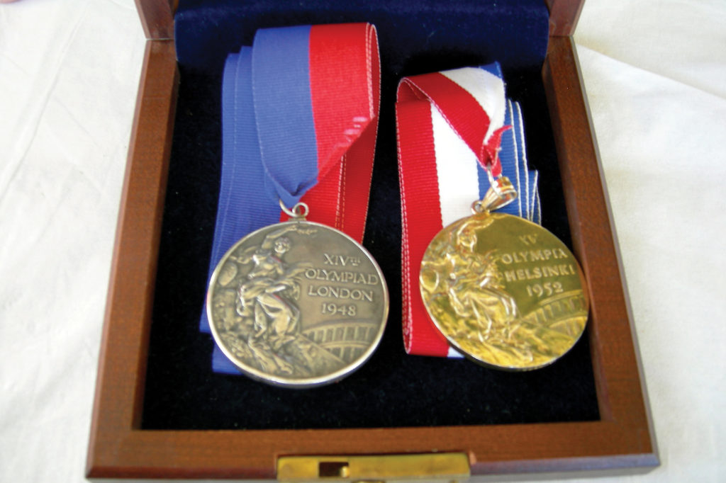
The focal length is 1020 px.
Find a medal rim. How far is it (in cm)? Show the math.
Position in the image: (309, 379)
Edges: (206, 299), (382, 336)
Size in pixels = sqrt((382 - 206)^2 + (336 - 299)^2) = 180 px
Physical size ≈ 5.1 cm
Depth = focal length * physical size / size in pixels = 1020 * 5.1 / 180 = 28.9 cm
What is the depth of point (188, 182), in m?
0.331
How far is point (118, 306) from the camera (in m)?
0.291
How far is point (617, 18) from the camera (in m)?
0.398
